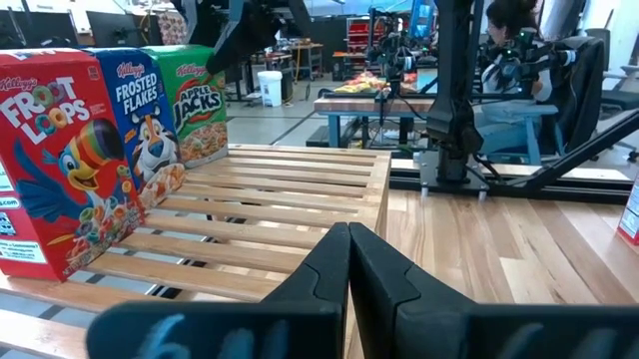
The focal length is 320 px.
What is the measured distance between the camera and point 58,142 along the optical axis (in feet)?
0.586

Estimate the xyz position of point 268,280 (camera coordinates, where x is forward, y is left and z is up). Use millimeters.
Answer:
(182, 30, -56)

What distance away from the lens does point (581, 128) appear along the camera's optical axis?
141.8cm

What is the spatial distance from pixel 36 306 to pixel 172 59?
0.211 m

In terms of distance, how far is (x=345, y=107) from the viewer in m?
1.675

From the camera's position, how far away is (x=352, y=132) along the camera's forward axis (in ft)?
8.303

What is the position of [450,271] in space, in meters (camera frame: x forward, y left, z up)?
(0.434, -0.174, -0.121)

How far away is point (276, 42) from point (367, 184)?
0.621 feet

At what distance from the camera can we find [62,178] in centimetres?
18.2

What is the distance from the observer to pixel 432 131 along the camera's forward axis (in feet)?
2.031

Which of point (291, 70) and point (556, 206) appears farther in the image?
point (291, 70)

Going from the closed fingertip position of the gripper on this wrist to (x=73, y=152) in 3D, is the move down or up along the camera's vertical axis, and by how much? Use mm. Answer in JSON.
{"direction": "up", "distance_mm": 37}

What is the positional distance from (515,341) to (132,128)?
26.4 centimetres

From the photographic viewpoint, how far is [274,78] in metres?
5.365

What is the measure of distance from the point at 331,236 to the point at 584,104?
1775mm

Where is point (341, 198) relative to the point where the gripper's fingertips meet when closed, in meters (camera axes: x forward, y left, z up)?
(0.165, -0.007, 0.005)

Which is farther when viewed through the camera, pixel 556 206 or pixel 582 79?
pixel 582 79

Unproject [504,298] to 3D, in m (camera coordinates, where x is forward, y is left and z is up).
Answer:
(0.384, -0.219, -0.140)

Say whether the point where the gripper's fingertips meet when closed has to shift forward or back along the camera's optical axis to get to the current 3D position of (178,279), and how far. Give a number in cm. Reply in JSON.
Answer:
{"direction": "forward", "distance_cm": 7.5}

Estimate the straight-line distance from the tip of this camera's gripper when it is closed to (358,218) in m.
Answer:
0.135

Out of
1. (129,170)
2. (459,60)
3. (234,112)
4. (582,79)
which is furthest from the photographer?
(234,112)

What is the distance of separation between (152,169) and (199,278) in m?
0.122

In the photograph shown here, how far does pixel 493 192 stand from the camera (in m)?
0.625

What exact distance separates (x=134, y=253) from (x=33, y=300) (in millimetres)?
55

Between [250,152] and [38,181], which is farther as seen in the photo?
[250,152]

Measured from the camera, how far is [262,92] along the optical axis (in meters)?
5.485

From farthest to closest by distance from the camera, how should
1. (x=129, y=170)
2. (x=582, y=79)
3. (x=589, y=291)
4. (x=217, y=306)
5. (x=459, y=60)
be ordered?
(x=582, y=79)
(x=459, y=60)
(x=589, y=291)
(x=129, y=170)
(x=217, y=306)
